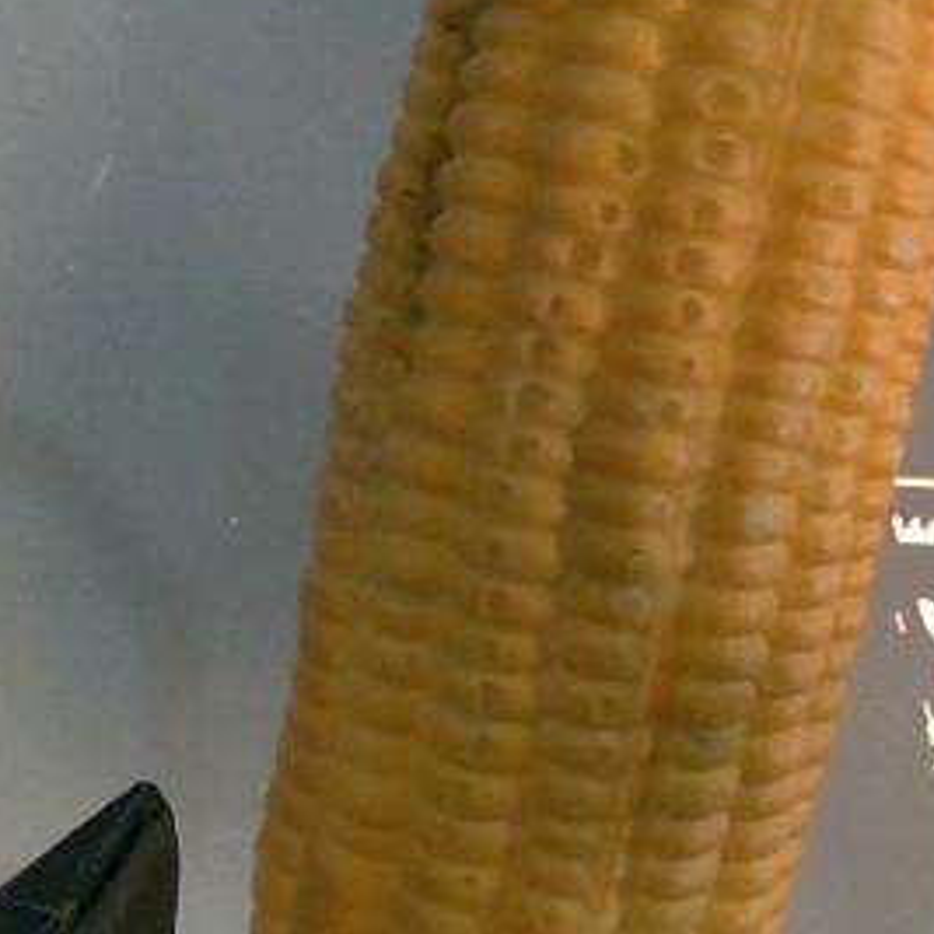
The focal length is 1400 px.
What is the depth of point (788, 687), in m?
0.112
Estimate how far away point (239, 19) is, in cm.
14.7
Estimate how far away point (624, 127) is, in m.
0.097
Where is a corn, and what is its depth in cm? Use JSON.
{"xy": [659, 222], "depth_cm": 9.7}
